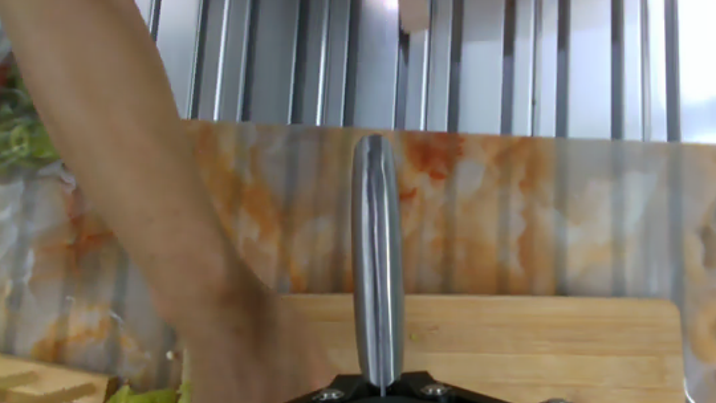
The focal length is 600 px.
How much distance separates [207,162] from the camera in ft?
1.542

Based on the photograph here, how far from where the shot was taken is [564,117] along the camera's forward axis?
0.447 meters

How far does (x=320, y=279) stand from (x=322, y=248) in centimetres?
2.3

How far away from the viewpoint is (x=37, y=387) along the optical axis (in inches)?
17.06

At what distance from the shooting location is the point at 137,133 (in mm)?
305

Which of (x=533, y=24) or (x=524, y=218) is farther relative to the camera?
(x=533, y=24)

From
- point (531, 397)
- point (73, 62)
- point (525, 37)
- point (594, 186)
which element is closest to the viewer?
point (73, 62)

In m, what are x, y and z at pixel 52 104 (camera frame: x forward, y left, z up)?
(0.299, 0.147, 0.047)

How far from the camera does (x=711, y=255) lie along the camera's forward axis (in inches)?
16.30

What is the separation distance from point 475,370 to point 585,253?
117 millimetres

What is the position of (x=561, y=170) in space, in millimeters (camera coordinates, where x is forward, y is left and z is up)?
(438, -151, 23)

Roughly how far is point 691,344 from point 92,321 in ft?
1.418

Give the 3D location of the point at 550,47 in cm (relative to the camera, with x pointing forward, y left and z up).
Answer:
(46.0, -14.8, 11.9)

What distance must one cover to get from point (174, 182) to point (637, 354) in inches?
12.28

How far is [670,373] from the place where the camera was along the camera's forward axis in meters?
0.386

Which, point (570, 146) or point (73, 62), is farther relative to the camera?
point (570, 146)

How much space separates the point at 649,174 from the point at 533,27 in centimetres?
14.2

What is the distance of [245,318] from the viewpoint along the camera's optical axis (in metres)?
0.326

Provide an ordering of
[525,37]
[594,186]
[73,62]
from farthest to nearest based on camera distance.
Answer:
[525,37] > [594,186] > [73,62]

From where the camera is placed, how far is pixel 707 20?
0.449 meters

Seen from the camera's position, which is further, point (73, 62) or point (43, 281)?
point (43, 281)

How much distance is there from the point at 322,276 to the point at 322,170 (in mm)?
81

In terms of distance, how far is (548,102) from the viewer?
0.451 meters
